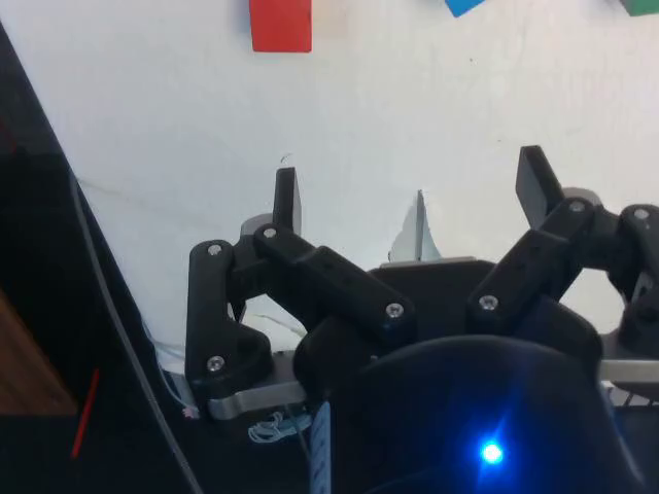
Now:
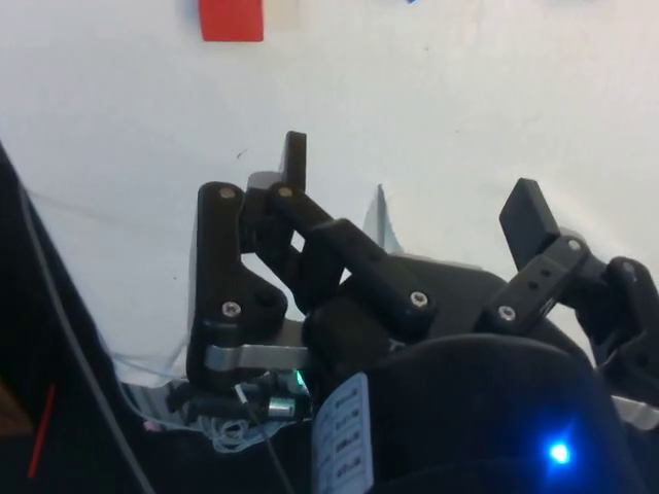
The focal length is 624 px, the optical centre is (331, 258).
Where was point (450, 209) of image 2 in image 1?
[489, 216]
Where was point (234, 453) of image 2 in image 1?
[268, 443]
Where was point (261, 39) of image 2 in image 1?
[308, 50]
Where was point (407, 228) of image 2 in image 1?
[444, 234]
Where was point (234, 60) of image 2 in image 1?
[281, 68]
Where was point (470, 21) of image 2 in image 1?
[515, 33]
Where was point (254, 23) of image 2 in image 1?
[303, 34]
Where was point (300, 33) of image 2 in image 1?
[346, 43]
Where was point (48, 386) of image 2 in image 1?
[93, 369]
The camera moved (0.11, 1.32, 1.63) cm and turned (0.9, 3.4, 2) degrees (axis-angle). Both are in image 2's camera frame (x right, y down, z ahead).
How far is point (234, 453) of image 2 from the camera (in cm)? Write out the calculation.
Same point in image 1: (268, 443)
Lens distortion: small
Corrected for the turn = (268, 443) rotated by (-0.9, -3.4, -2) degrees = (237, 458)
Disparity in y = 458 − 453 = 5 px, too small to triangulate
Depth by eye ≈ 107.1 cm
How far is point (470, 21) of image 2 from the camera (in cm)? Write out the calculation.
Same point in image 1: (515, 33)
Lens distortion: small
Corrected for the turn = (515, 33) rotated by (-0.9, -3.4, -2) degrees = (467, 42)
Disparity in y = 42 − 21 = 21 px
Pixels from centre = 42 − 258 = -216 px
Depth = (focal length × move down − pixels from centre × move ahead) / disparity = (624 × 1.32 − (-216) × 1.63) / 21 = (823.68 − (-352.08)) / 21 = 1175.76 / 21 = 56.0 cm
